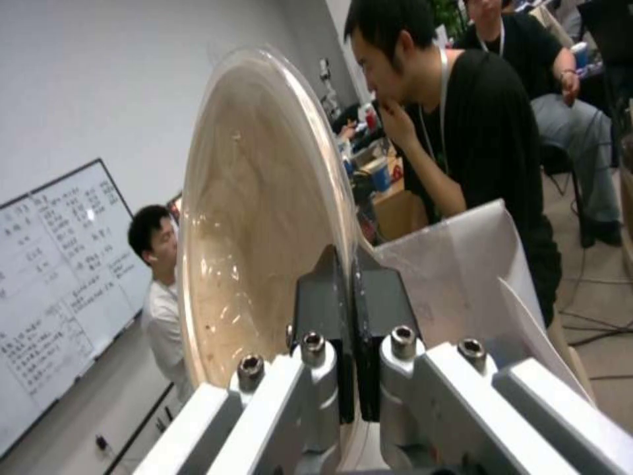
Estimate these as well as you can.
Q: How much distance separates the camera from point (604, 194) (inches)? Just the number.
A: 65.6
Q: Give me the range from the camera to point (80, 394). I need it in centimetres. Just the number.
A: 206.4
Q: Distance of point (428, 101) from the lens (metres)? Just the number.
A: 0.794
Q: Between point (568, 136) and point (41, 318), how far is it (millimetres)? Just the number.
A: 2979
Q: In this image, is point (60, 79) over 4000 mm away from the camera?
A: no
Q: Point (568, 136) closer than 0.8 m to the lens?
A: no
